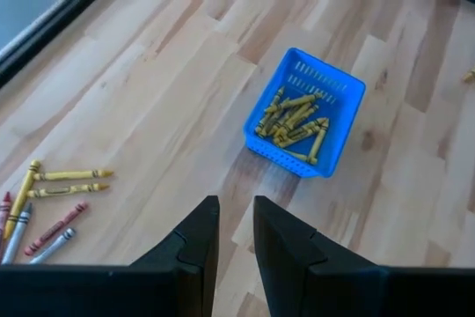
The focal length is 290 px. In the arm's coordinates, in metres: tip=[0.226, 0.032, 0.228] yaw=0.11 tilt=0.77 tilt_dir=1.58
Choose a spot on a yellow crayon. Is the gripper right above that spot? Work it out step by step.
Yellow crayon: at (35, 164)
Where the gripper would land: (201, 261)
Error right in the picture ~ -0.204 m
Error up in the picture ~ 0.108 m
Picture right, in the arm's axes = (cos(yaw), sin(yaw)) = (cos(0.11), sin(0.11)) = (0.994, 0.110)
Picture up, in the arm's axes = (-sin(yaw), cos(yaw)) = (-0.110, 0.994)
Move = error right * picture right + error up * picture up = -0.204 * (0.994, 0.110) + 0.108 * (-0.110, 0.994) = (-0.215, 0.085) m
Target = tip + move = (0.226, 0.032) + (-0.215, 0.085) = (0.011, 0.117) m
Distance to move = sqrt((-0.215)**2 + 0.085**2) = 0.231 m
Lined up (within 0.02 m)? 0.231 >= 0.02, so no
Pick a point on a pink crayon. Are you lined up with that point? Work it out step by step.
Pink crayon: at (37, 245)
Where the gripper would land: (201, 261)
Error right in the picture ~ -0.184 m
Error up in the picture ~ 0.014 m
Picture right, in the arm's axes = (cos(yaw), sin(yaw)) = (cos(0.11), sin(0.11)) = (0.994, 0.110)
Picture up, in the arm's axes = (-sin(yaw), cos(yaw)) = (-0.110, 0.994)
Move = error right * picture right + error up * picture up = -0.184 * (0.994, 0.110) + 0.014 * (-0.110, 0.994) = (-0.184, -0.006) m
Target = tip + move = (0.226, 0.032) + (-0.184, -0.006) = (0.042, 0.026) m
Distance to move = sqrt((-0.184)**2 + (-0.006)**2) = 0.184 m
Lined up (within 0.02 m)? 0.184 >= 0.02, so no
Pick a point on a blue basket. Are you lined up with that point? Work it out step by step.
Blue basket: at (307, 76)
Where the gripper would land: (201, 261)
Error right in the picture ~ 0.144 m
Error up in the picture ~ 0.245 m
Picture right, in the arm's axes = (cos(yaw), sin(yaw)) = (cos(0.11), sin(0.11)) = (0.994, 0.110)
Picture up, in the arm's axes = (-sin(yaw), cos(yaw)) = (-0.110, 0.994)
Move = error right * picture right + error up * picture up = 0.144 * (0.994, 0.110) + 0.245 * (-0.110, 0.994) = (0.116, 0.259) m
Target = tip + move = (0.226, 0.032) + (0.116, 0.259) = (0.342, 0.291) m
Distance to move = sqrt(0.116**2 + 0.259**2) = 0.284 m
Lined up (within 0.02 m)? 0.284 >= 0.02, so no
